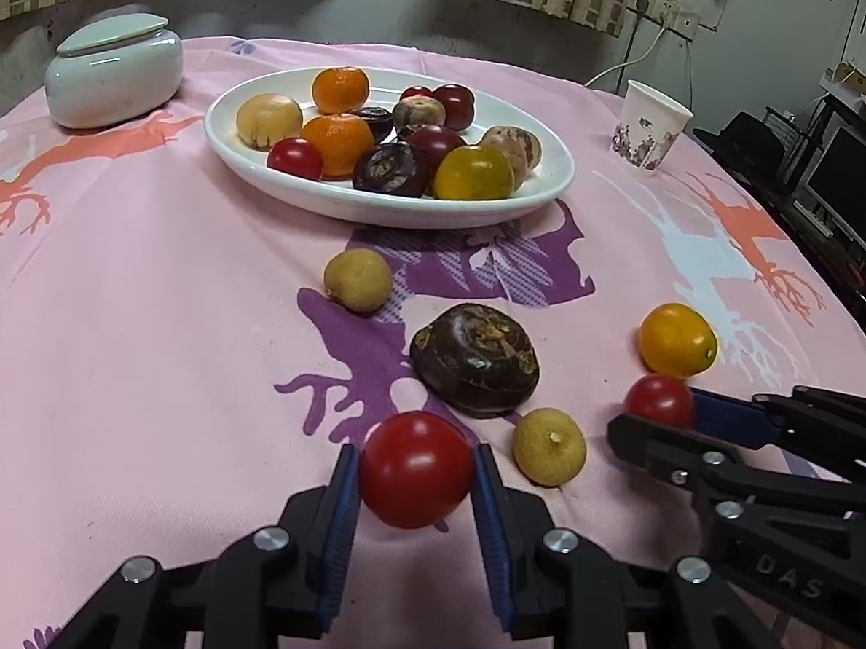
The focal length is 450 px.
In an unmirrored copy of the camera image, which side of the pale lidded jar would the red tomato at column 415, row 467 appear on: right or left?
Right.
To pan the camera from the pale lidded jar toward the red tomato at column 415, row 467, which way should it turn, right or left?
Right.
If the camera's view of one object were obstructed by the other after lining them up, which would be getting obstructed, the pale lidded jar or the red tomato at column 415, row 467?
The pale lidded jar.
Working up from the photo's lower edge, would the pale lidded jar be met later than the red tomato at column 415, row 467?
Yes.
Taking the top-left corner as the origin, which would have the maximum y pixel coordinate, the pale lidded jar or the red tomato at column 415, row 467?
The red tomato.
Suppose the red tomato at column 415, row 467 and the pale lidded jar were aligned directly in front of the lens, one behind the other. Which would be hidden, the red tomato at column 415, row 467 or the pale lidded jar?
The pale lidded jar.
